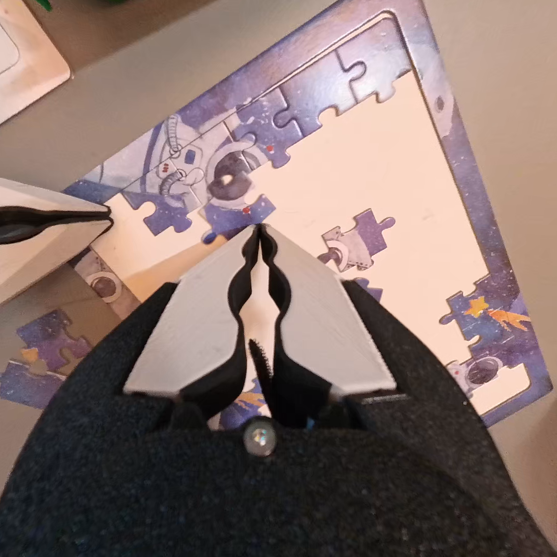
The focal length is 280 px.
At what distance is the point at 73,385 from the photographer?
64mm

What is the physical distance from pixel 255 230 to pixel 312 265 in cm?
3.9

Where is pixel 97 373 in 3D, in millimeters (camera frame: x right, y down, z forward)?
(-43, 22, 67)

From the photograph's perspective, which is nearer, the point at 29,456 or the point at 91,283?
the point at 29,456

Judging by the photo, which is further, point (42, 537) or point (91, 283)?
point (91, 283)

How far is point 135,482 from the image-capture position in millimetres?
48

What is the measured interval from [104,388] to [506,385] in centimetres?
27.3

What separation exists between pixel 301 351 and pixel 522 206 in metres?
0.19

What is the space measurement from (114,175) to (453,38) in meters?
0.18

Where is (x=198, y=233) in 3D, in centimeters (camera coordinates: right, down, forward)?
(-4.4, -2.5, 15.1)

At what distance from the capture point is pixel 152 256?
15.1 cm

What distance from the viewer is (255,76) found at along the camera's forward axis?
12.8 centimetres

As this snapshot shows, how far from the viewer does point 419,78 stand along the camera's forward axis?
14.1 cm

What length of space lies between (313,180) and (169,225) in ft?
0.26

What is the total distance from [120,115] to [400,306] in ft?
0.63

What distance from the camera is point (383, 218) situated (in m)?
0.17

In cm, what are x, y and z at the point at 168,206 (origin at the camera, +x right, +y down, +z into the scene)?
(-5.8, -3.9, 14.3)

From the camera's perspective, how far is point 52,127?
121mm

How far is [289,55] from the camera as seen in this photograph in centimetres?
12.7

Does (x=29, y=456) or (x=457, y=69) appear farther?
(x=457, y=69)

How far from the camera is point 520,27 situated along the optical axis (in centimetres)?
14.0
